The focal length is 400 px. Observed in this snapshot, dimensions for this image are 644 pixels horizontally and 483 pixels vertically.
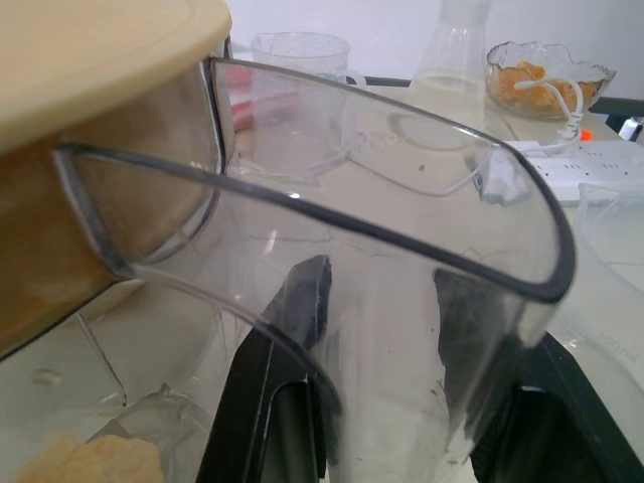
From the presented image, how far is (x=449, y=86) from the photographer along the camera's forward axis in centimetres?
44.6

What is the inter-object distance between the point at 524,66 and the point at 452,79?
7.14 inches

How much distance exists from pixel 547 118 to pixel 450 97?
145mm

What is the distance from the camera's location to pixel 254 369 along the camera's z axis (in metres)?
0.06

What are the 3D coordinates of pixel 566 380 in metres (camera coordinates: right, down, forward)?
(0.040, 0.023, 0.064)

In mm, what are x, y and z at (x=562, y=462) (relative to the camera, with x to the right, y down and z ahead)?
(38, 34, 60)

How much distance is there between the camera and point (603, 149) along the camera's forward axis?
1.435ft

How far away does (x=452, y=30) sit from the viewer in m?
0.40

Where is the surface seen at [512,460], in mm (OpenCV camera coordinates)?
(33, 38, 67)

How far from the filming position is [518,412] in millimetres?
64

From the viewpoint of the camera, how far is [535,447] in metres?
0.06

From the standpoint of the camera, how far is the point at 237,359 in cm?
6.6

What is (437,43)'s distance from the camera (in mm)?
416

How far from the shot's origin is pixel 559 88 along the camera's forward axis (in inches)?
19.54
